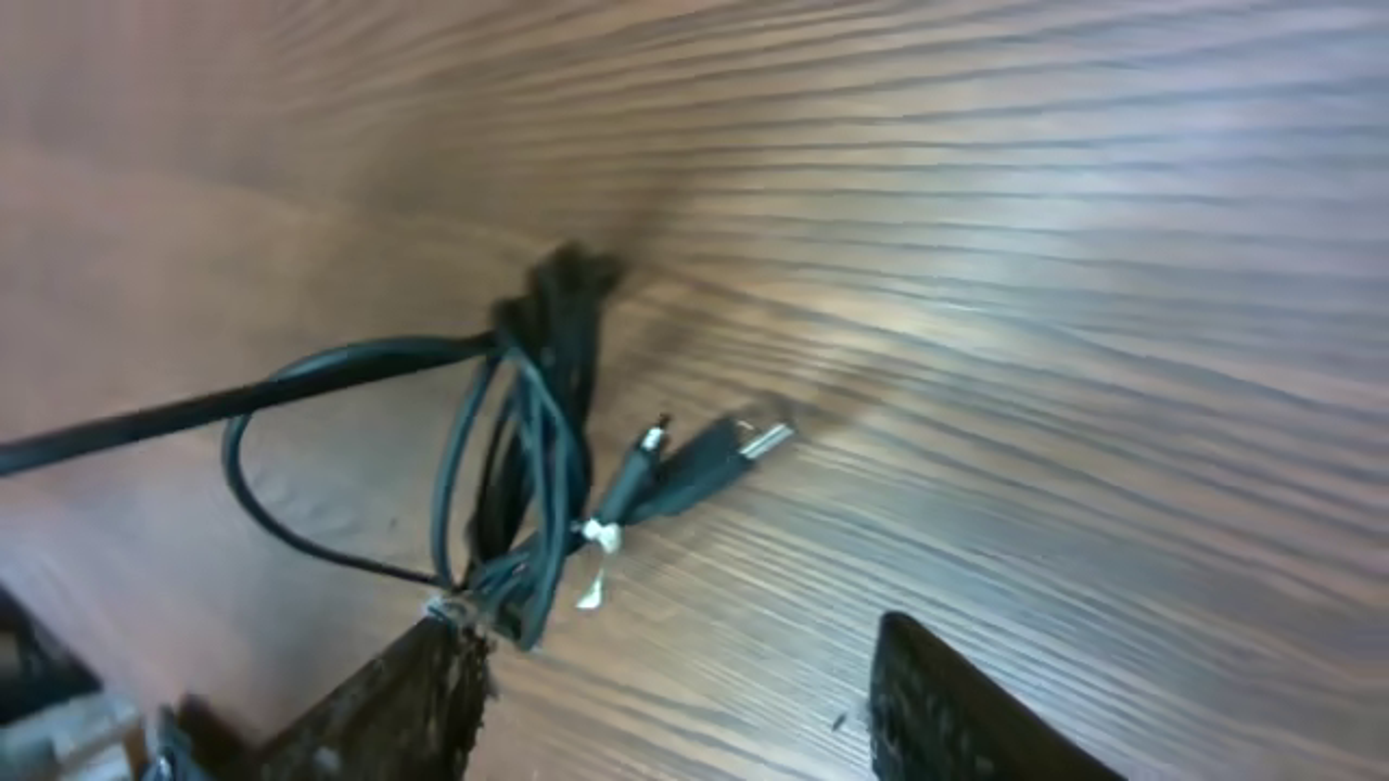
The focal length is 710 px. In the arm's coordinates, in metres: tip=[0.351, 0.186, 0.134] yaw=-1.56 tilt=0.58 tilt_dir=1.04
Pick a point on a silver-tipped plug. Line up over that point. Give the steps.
Silver-tipped plug: at (747, 443)
Going straight down, the gripper lands at: (916, 445)
Offset right in the image ≈ -0.058 m
Offset up in the image ≈ -0.006 m
Image right, in the arm's axes = (cos(yaw), sin(yaw)) = (cos(-1.56), sin(-1.56)) = (0.011, -1.000)
Image up, in the arm's axes = (-sin(yaw), cos(yaw)) = (1.000, 0.011)
Move = offset right × image right + offset up × image up = -0.058 × (0.011, -1.000) + (-0.006) × (1.000, 0.011) = (-0.007, 0.058) m
New position = tip + move = (0.351, 0.186) + (-0.007, 0.058) = (0.344, 0.244) m
Distance to move = √((-0.007)² + 0.058²) = 0.058 m
Lined up before the move (within 0.02 m)? 0.058 ≥ 0.02, so no
